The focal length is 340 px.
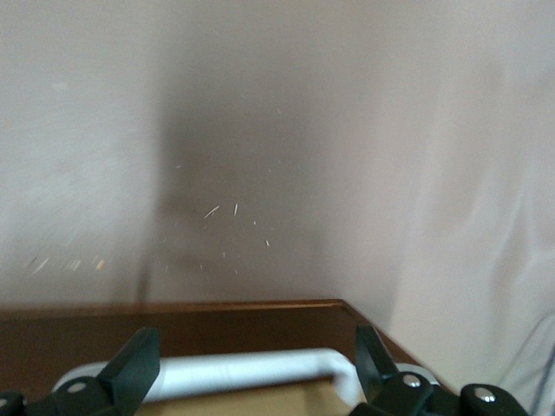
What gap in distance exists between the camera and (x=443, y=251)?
0.432 metres

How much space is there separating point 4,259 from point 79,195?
7.4 centimetres

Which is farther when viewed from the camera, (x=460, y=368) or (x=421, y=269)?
(x=460, y=368)

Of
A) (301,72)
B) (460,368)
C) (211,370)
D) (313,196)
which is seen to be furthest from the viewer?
(460,368)

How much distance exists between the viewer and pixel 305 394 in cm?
20.0

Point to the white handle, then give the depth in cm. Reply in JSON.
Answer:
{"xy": [234, 371], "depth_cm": 19.1}

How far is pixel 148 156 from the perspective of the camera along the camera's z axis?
28.5 centimetres

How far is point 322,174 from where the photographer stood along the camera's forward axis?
348mm

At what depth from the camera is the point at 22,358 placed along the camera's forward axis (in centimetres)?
22.6

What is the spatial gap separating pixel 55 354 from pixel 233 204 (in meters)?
0.179

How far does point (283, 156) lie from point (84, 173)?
0.568ft

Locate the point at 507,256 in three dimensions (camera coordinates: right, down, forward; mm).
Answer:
(329, 65, 481)

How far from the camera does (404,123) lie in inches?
14.67

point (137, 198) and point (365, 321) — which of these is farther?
point (365, 321)

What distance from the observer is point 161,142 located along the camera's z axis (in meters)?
0.287

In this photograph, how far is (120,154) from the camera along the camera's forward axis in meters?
0.277

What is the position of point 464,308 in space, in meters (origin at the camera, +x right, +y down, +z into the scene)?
(0.260, 0.137, 0.470)

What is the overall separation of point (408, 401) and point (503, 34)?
465mm
